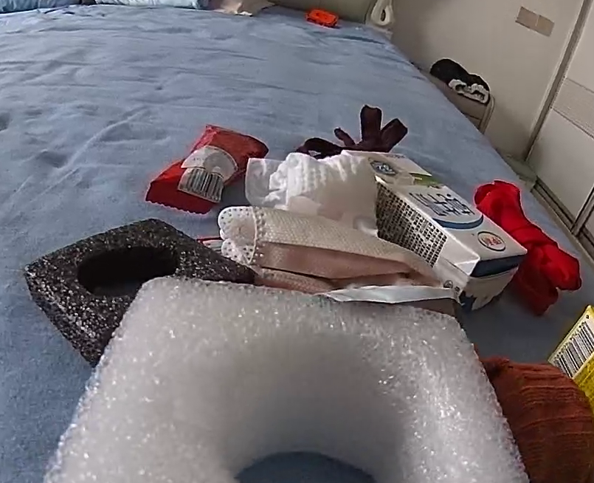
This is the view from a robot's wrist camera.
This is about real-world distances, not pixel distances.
1. Length of the straight line joining the spot at [509, 132] and the spot at [552, 202]? Tell me briefly.
~47.9 centimeters
2. Which is at less depth: the spot at [509, 132] or the spot at [118, 116]? Tell me briefly.
Should be the spot at [118, 116].
3. how far behind the spot at [219, 292], depth-wise, is the spot at [429, 43]? Tell me briefly.
It's 181.5 centimeters farther away.
4. How far away does the spot at [552, 202] sit from the point where this was shot? Tell me briefly.
About 181.7 centimeters.
5. The spot at [45, 313] closer than 8 centimeters to the lens? Write 1 for yes and 0 for no.
0
6. For this image, determine the depth of the spot at [38, 191]. Tell me briefly.
About 23.4 centimeters.
